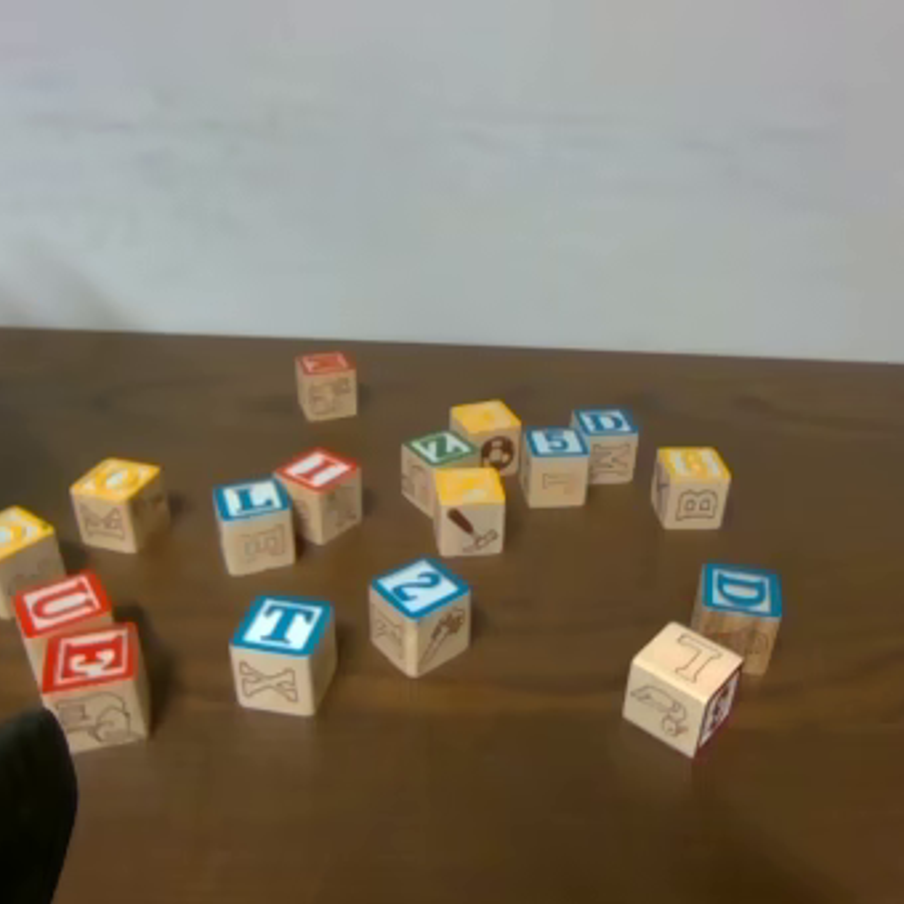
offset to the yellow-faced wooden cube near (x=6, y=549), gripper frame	19.9 centimeters left, 9.9 centimeters down, 22.8 centimeters forward
